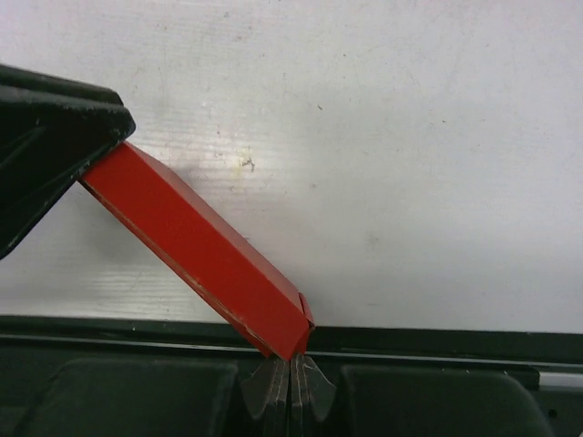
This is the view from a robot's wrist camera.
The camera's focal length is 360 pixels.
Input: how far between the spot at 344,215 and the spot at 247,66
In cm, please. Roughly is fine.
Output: 12 cm
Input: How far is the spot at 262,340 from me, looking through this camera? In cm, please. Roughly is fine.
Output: 15 cm
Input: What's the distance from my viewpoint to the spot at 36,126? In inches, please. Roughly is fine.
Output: 5 in
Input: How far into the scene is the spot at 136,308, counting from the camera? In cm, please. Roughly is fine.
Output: 22 cm
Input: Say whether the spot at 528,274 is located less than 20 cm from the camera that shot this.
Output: no
